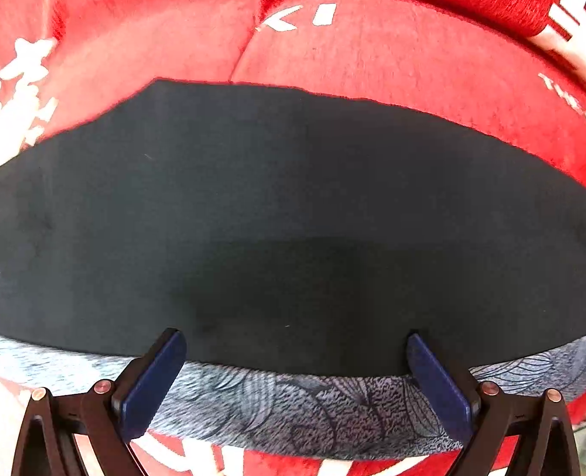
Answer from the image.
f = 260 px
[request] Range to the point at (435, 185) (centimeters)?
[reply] In this image, the depth of the point at (435, 185) is roughly 13.3 cm.
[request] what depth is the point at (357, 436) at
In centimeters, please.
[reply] The point at (357, 436) lies at roughly 10.0 cm from the camera.
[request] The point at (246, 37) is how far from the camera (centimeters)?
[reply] The camera is separated from the point at (246, 37) by 19.4 cm.
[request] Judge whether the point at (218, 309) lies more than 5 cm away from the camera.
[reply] Yes.
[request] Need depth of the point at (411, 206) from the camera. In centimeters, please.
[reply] In camera coordinates, the point at (411, 206) has a depth of 13.1 cm.
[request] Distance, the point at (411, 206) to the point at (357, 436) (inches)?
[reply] The 3D distance between the point at (411, 206) and the point at (357, 436) comes to 4.9 in.
